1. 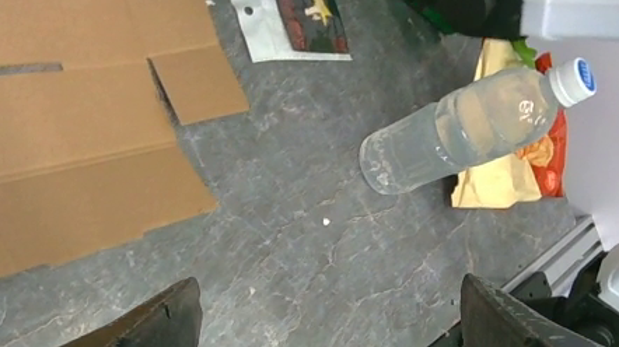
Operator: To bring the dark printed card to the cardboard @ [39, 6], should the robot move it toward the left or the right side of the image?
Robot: left
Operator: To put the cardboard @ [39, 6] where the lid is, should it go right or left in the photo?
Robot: right
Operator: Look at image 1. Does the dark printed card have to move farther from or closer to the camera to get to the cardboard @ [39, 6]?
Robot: closer
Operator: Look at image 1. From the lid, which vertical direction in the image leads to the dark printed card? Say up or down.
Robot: up
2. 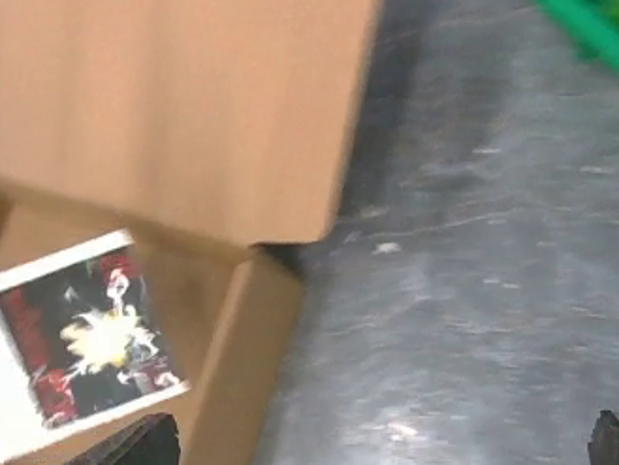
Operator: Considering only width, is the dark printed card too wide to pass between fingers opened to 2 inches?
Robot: yes
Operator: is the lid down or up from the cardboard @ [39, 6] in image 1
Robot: down
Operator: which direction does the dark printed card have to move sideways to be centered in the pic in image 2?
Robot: right
